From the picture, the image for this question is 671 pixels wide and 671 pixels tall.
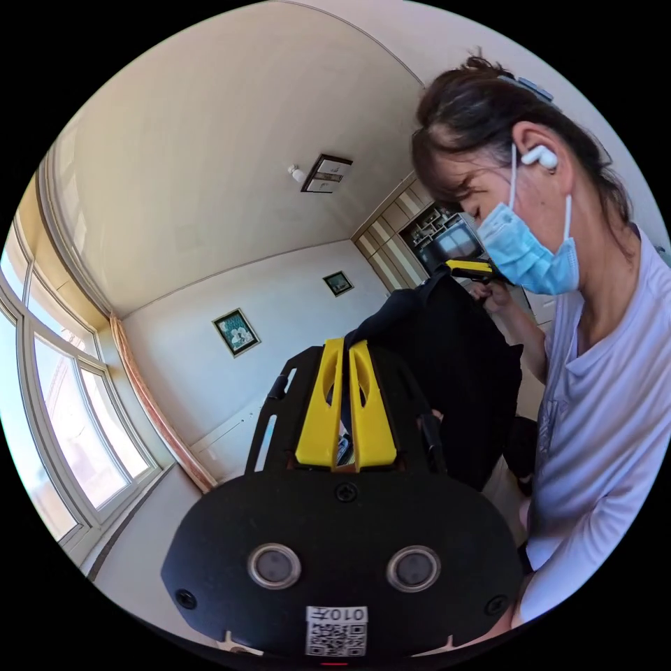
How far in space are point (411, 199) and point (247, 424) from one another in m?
5.671

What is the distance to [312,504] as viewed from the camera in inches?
1.72

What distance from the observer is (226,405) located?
8.286 ft

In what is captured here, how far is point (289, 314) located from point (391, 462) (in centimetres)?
359.9

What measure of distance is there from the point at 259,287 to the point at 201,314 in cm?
114.5

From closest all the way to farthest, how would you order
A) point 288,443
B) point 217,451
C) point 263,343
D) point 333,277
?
point 288,443
point 217,451
point 263,343
point 333,277

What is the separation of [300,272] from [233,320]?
1743mm

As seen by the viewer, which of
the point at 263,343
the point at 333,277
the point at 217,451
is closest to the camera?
the point at 217,451

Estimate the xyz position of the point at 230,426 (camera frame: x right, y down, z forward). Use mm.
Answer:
(-1570, 1226, 2455)

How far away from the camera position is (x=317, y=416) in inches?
2.99

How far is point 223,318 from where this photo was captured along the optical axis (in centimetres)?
285.8

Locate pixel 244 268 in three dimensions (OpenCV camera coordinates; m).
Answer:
(-1.740, -1.392, 3.280)

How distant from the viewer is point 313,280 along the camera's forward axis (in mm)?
4001

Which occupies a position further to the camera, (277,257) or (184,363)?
(277,257)

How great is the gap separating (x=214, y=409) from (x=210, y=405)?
87 mm

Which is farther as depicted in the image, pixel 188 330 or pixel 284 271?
pixel 284 271

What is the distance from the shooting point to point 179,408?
2.153 meters

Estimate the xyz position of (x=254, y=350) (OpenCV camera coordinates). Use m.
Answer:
(-1.350, 0.129, 2.989)

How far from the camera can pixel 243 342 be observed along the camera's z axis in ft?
9.625

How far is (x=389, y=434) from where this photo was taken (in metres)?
0.069

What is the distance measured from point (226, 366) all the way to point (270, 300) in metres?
1.413

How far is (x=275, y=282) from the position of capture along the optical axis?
3523mm

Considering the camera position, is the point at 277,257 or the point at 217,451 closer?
the point at 217,451
